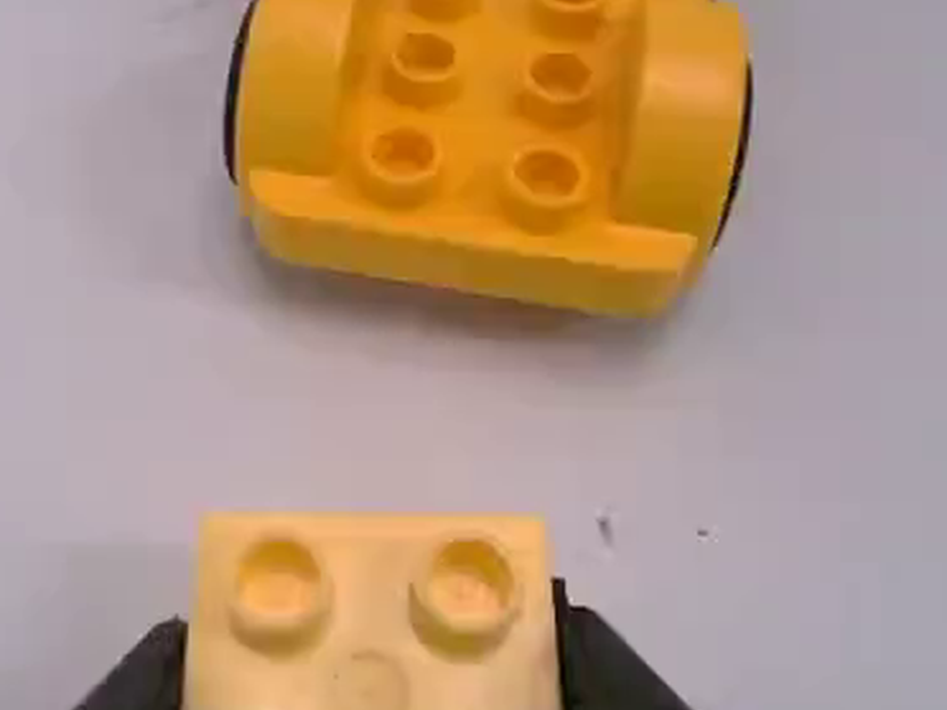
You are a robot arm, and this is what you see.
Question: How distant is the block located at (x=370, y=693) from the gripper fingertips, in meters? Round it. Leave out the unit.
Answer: 0.01

